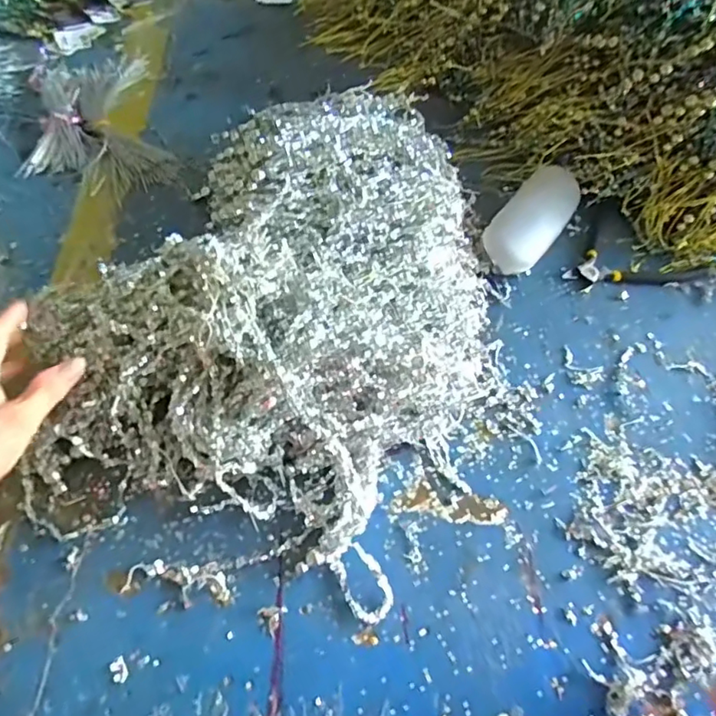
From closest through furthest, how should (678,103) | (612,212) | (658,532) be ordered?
(658,532) → (678,103) → (612,212)

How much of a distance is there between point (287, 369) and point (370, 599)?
16.7 cm

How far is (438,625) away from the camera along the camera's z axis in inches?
14.53

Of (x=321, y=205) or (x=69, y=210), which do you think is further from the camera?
(x=69, y=210)

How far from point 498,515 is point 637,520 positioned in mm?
105

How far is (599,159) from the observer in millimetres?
596

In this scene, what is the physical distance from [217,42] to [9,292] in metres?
0.474

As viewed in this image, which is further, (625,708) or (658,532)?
(658,532)

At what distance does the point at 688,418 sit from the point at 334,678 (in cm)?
35.5

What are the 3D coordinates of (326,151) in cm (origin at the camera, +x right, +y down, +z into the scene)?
(-2.8, -18.9, 50.4)

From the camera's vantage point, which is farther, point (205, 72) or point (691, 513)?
point (205, 72)

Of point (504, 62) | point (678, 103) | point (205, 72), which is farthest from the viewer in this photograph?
point (205, 72)

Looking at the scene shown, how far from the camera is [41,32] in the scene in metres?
0.761

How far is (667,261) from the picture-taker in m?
0.576

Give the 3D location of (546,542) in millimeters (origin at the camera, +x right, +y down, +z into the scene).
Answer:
(138, 136, 404)

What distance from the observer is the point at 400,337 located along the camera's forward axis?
396mm

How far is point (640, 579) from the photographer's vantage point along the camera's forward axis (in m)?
0.390

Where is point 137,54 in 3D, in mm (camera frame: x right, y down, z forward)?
(-300, -413, 749)

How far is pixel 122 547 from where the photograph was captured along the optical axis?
387 mm

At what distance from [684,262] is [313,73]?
1.752ft

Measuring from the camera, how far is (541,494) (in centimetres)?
42.5

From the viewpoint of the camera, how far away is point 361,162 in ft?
1.657

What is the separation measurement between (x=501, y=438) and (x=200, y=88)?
59.0cm
